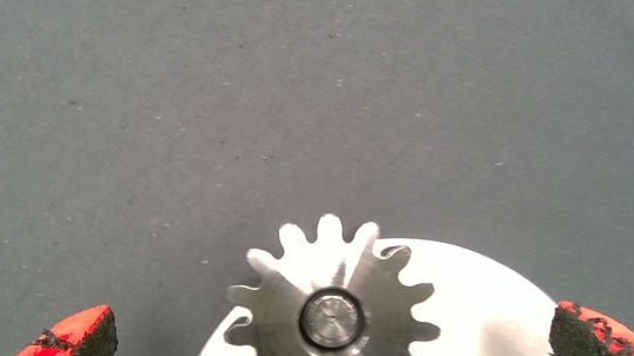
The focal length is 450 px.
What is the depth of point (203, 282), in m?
0.144
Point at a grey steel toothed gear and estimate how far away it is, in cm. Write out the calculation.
Location: (330, 322)
Opposite edges: (235, 323), (431, 323)
Apparent size = 431 − 235 = 196 px
Actual size ≈ 4.5 cm
Depth = focal length × actual size ÷ apparent size = 450 × 4.5 ÷ 196 = 10.3 cm
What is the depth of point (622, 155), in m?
0.153
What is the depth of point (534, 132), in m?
0.153
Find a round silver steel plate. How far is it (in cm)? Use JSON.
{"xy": [469, 315], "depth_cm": 13.8}
